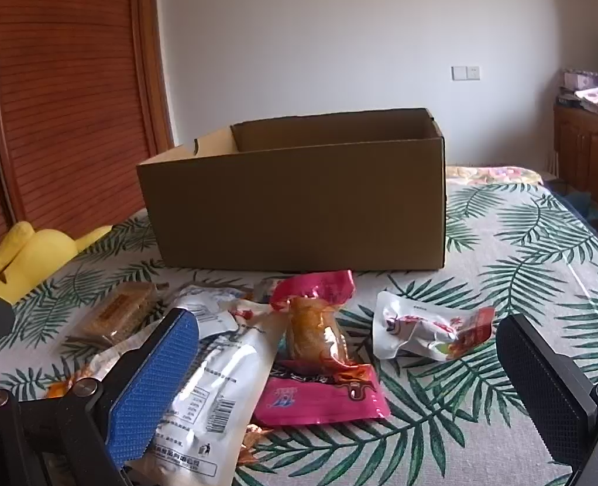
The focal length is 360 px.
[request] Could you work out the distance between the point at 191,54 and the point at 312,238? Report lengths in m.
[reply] 2.26
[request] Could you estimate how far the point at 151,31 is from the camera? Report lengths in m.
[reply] 1.92
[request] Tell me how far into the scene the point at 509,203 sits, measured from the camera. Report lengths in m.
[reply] 0.41
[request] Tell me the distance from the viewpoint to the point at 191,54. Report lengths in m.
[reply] 2.07
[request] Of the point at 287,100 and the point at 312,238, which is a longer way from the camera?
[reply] point at 287,100
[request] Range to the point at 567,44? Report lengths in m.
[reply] 1.48
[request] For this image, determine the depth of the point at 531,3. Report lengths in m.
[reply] 1.44
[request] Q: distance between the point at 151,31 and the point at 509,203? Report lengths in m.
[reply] 2.36
